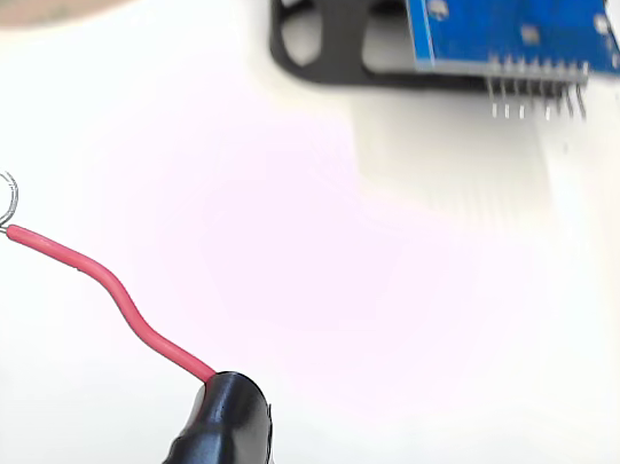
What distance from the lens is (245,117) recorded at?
35.4cm

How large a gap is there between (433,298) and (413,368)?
0.031 m

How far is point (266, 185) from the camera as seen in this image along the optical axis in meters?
0.337

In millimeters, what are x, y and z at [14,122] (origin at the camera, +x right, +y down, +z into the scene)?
(-141, -52, 349)

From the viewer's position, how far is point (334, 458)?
11.02 inches

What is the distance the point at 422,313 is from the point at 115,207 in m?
0.135

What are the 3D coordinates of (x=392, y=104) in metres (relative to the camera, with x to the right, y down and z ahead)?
(0.038, -0.058, 0.358)

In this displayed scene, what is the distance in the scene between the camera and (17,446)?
0.895 feet

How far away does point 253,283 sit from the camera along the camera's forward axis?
31.4 centimetres

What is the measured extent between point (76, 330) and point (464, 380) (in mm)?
153

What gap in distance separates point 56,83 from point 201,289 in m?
0.135

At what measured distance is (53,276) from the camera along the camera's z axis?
0.310 m

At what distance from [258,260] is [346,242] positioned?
1.45 inches

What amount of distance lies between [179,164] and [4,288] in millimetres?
95

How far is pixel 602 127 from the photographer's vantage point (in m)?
0.355

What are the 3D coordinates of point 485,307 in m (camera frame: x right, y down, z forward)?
(0.071, 0.031, 0.312)

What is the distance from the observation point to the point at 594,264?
0.322 m

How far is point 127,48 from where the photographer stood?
37.4 cm
